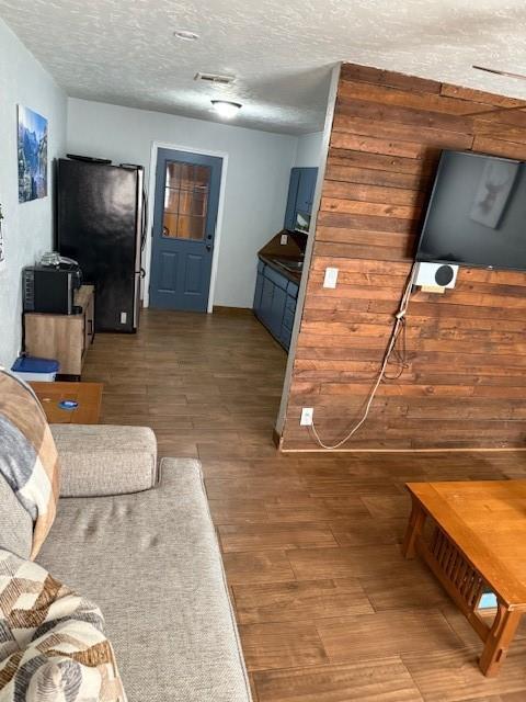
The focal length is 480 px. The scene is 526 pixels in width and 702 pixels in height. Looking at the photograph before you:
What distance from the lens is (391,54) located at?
86.1 inches

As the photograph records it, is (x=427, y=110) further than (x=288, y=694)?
Yes

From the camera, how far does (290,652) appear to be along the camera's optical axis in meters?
1.76

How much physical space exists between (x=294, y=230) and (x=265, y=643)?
189 inches

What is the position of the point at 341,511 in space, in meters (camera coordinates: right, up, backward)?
(0.42, -0.87, -2.60)

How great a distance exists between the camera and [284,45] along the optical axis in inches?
86.7

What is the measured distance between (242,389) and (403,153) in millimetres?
2201

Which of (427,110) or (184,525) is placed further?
(427,110)

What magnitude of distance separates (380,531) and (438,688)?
32.3 inches

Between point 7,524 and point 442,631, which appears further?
point 442,631

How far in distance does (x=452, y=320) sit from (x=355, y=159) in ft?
3.96

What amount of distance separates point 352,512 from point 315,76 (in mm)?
2446

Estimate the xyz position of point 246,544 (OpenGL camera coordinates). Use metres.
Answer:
(-0.08, -0.91, -2.27)

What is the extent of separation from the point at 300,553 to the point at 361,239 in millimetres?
1715

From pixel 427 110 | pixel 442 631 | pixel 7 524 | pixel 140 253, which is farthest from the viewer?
pixel 140 253

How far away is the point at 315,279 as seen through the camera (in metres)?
2.79

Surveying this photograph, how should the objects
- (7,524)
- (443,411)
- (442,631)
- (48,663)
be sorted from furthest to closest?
(443,411) > (442,631) > (7,524) > (48,663)

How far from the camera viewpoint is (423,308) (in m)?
3.02

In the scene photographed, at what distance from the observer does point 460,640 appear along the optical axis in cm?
190

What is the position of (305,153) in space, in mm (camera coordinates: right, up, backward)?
(488, 2289, -5551)

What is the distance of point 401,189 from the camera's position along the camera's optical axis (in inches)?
107

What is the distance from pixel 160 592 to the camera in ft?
4.25

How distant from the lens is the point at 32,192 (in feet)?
11.0
